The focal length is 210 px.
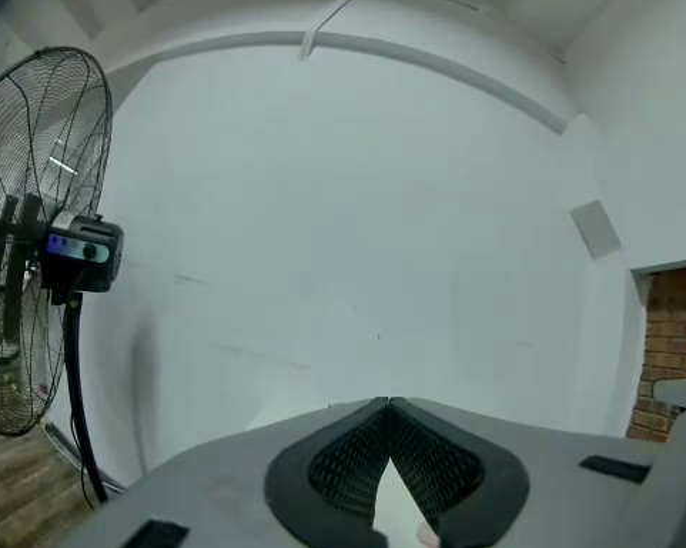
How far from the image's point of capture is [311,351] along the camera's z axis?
0.519m

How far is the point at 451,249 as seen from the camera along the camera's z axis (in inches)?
21.58

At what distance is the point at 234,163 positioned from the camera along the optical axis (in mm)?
612

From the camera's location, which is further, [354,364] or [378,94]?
[378,94]

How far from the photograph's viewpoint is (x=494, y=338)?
19.73 inches

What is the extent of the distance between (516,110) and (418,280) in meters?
0.929

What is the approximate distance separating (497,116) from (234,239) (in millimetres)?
1039

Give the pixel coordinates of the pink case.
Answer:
[424, 538]

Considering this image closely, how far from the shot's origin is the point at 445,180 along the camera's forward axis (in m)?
0.581

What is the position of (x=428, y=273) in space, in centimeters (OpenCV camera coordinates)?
(22.5, -0.4, 54.0)

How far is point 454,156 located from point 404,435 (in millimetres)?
762

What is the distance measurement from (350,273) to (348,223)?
134mm

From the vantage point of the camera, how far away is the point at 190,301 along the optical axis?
0.552 m

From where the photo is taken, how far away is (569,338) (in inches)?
18.90

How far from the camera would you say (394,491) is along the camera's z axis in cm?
29.8

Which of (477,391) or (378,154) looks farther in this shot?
(378,154)

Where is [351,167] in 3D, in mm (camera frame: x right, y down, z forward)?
(17, -305, 594)
